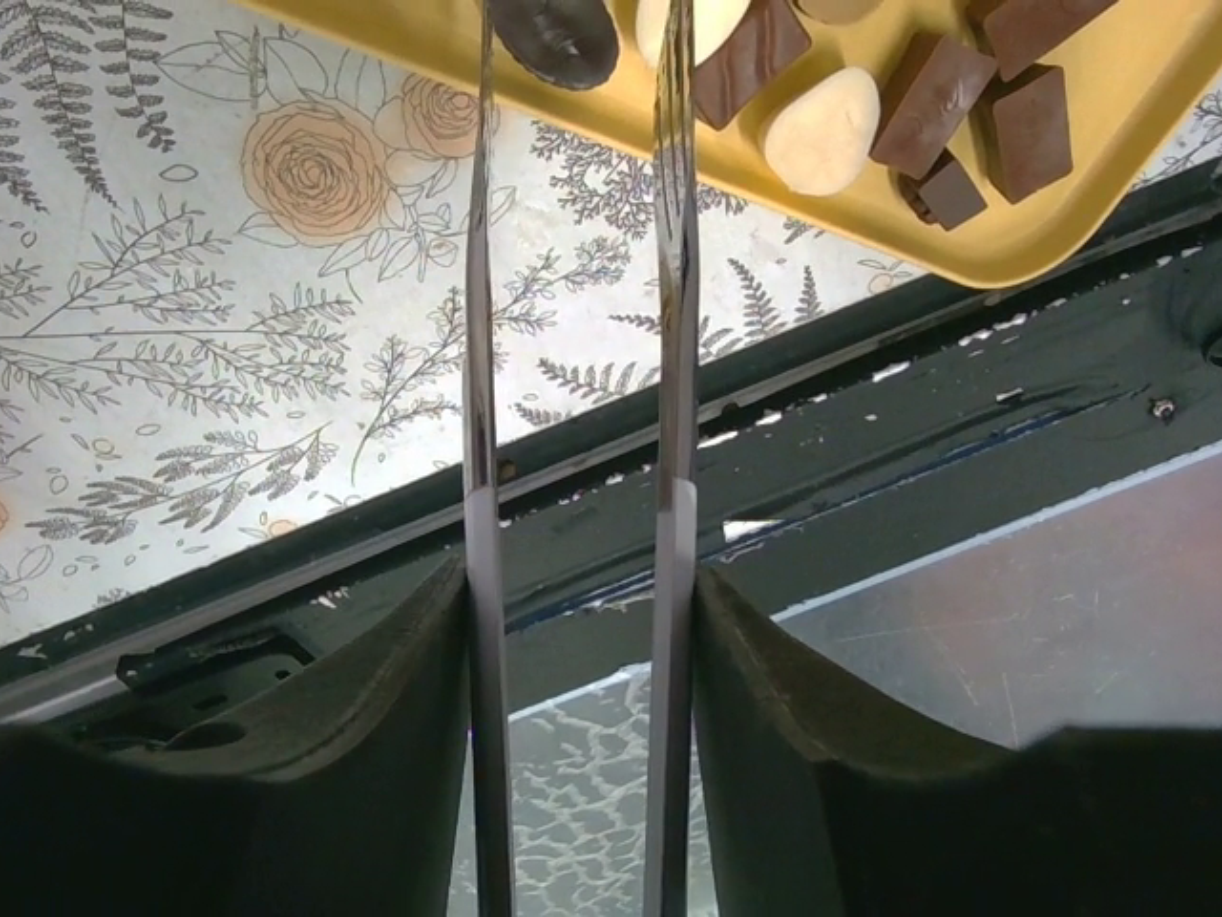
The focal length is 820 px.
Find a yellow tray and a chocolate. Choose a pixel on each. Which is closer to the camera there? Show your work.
Yellow tray: pixel (1148, 56), depth ≈ 24.9 cm
Chocolate: pixel (946, 71), depth ≈ 22.4 cm
Comparison: 22.4 < 24.9
Closer: chocolate
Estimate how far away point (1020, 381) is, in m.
0.33
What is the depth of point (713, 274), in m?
0.27
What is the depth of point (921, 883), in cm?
4.9
